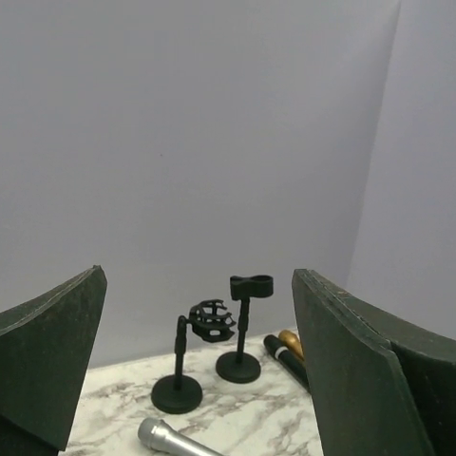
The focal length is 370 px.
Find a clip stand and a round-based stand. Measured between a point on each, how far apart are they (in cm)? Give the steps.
Clip stand: at (237, 366), depth ≈ 88.7 cm
Round-based stand: at (183, 399), depth ≈ 76.9 cm
Difference in the image plane ≈ 12.0 cm
Depth difference = 88.7 − 76.9 = 11.8 cm
Distance = √(difference in the image plane² + depth difference²) = √(12.0² + 11.8²) = 16.8 cm
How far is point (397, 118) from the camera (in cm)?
99.1
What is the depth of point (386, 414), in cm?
7.1
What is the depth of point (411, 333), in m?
0.082
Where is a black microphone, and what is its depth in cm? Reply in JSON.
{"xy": [275, 346], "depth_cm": 95.6}
